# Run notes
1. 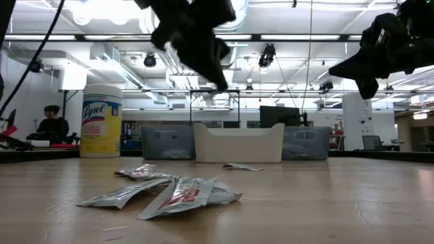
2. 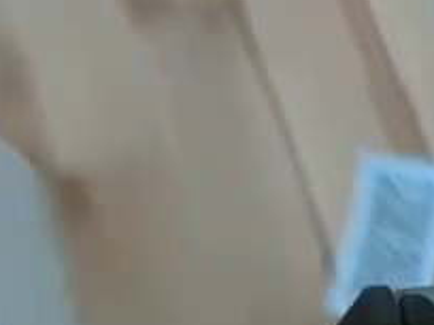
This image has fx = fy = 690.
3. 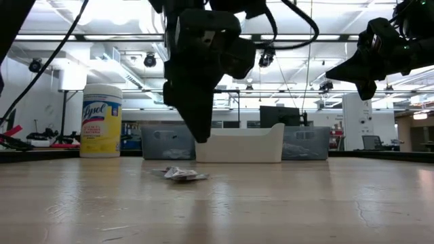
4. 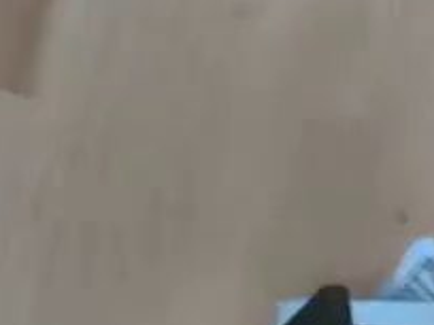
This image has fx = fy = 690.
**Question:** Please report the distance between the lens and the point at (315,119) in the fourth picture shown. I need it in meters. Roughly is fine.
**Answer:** 0.14

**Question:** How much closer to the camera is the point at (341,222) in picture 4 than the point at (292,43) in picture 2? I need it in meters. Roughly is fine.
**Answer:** 0.11

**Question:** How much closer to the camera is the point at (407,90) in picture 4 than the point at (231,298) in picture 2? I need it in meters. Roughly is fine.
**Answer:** 0.10

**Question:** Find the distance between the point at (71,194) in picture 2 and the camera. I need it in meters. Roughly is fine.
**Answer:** 0.27

